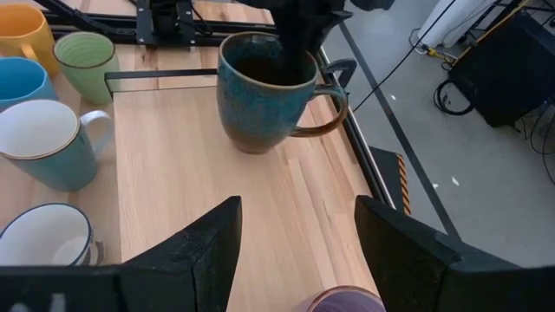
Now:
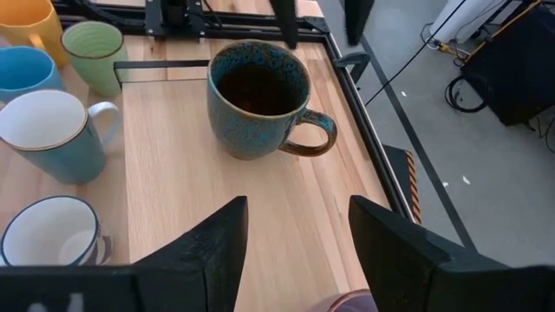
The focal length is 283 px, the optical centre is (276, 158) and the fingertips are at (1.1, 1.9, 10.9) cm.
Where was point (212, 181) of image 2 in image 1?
[202, 185]
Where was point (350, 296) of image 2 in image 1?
[331, 292]
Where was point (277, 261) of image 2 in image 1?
[265, 259]
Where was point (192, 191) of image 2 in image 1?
[182, 195]
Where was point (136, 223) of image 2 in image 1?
[128, 227]
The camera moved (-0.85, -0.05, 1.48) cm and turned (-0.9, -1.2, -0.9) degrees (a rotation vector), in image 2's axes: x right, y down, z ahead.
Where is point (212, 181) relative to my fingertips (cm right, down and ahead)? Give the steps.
Match in image 1: (202, 185)
Lens distortion: small
Corrected for the turn = (202, 185) rotated by (0.9, 1.2, 0.9) degrees = (208, 179)
Shift in x = 208 - 212 = -4 px, too small to triangulate
Estimated depth ≈ 32.7 cm
Right of the camera = (x - centre x) * depth / focal length = (212 - 276) * 32.7 / 283 = -7.4 cm
Down from the camera = (y - centre y) * depth / focal length = (181 - 158) * 32.7 / 283 = 2.7 cm
From the fingertips = (right, down, depth) - fingertips = (-7.4, 2.7, 32.7) - (1.1, 1.9, 10.9) = (-8.5, 0.8, 21.8) cm
Would the fingertips close on that exact spot? no
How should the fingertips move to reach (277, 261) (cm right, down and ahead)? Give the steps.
Match in image 1: (265, 259)
Lens distortion: small
Corrected for the turn = (265, 259) rotated by (0.9, 1.2, 0.9) degrees = (269, 254)
Shift in x = 269 - 277 = -8 px, too small to triangulate
Estimated depth ≈ 29.9 cm
Right of the camera = (x - centre x) * depth / focal length = (277 - 276) * 29.9 / 283 = 0.1 cm
Down from the camera = (y - centre y) * depth / focal length = (261 - 158) * 29.9 / 283 = 10.9 cm
From the fingertips = (right, down, depth) - fingertips = (0.1, 10.9, 29.9) - (1.1, 1.9, 10.9) = (-1.0, 9.0, 19.0) cm
Would the fingertips close on that exact spot? no
